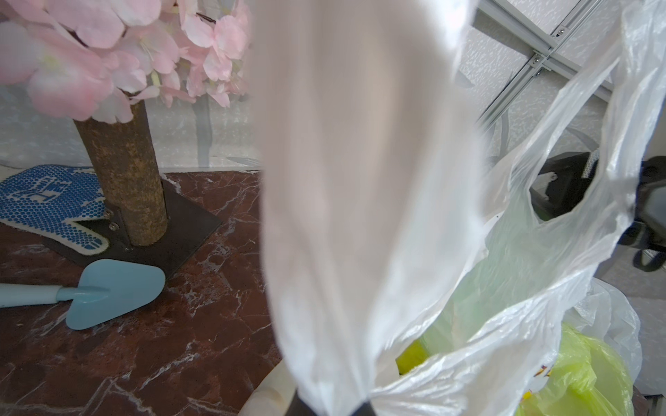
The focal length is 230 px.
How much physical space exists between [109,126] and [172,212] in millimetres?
198

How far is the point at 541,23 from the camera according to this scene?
569 millimetres

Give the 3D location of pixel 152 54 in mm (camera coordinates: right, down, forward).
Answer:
(-108, -86, 141)

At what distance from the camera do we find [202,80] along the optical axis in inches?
7.15

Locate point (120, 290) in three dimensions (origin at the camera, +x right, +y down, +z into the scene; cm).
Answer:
(-24.9, 9.2, 27.5)

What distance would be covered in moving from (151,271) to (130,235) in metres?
0.055

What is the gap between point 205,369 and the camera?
27.0 cm

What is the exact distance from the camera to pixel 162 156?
417 millimetres

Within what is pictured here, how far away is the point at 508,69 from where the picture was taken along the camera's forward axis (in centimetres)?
65.2

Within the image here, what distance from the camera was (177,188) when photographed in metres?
0.398

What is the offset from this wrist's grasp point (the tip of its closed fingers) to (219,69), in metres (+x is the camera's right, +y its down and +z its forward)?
(-0.087, -0.150, 0.085)

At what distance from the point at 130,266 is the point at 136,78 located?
24.2 cm

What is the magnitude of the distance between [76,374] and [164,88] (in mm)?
281

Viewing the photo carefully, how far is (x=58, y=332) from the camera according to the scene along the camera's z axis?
244mm

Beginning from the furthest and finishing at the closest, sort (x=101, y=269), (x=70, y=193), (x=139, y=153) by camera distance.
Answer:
1. (x=70, y=193)
2. (x=101, y=269)
3. (x=139, y=153)

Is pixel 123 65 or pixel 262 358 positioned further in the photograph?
pixel 262 358

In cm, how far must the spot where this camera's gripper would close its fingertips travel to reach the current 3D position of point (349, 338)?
1.4

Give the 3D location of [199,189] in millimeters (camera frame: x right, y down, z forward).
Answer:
(-233, -28, 411)

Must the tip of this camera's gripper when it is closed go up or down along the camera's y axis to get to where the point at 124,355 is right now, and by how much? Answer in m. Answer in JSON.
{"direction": "down", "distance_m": 0.101}

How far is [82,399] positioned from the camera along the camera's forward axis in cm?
22.4

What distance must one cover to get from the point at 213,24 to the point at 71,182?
0.349m

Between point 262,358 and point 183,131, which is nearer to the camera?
point 262,358

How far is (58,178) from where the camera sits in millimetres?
332

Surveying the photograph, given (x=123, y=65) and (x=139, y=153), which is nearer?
(x=123, y=65)

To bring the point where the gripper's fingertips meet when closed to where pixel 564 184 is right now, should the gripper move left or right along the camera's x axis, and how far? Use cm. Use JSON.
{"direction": "right", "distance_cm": 21.3}

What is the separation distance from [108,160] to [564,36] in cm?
95.5

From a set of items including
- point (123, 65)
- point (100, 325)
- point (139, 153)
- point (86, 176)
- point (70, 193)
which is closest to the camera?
point (123, 65)
